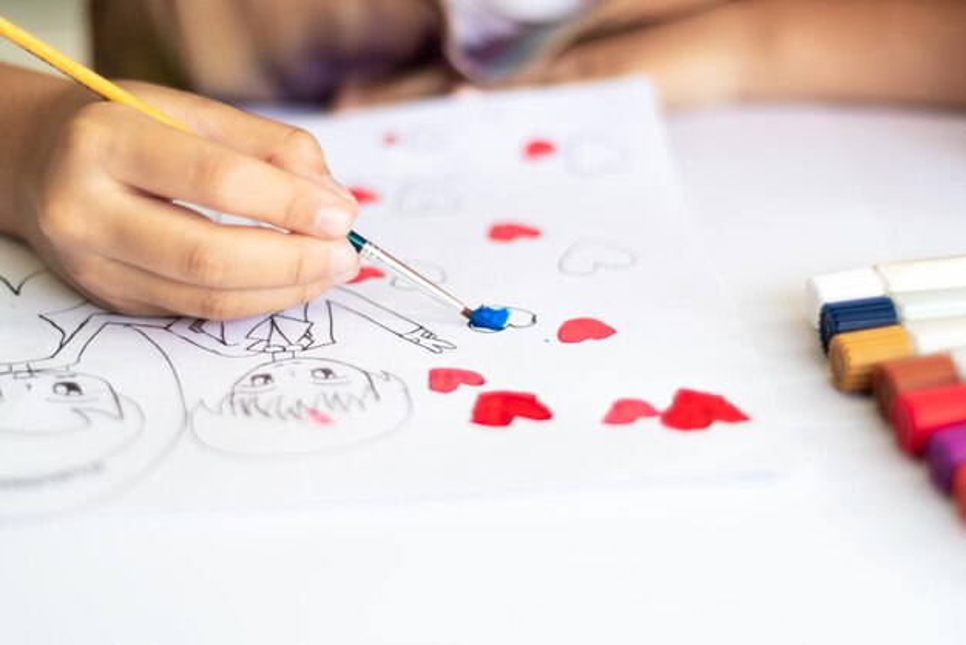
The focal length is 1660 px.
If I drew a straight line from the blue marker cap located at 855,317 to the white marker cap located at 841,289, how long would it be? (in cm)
roughly 1.2 cm
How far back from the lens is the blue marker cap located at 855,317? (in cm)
The camera is 40.0 cm from the blue marker cap located at 855,317.
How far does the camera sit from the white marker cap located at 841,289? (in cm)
It's about 40.9 cm away.
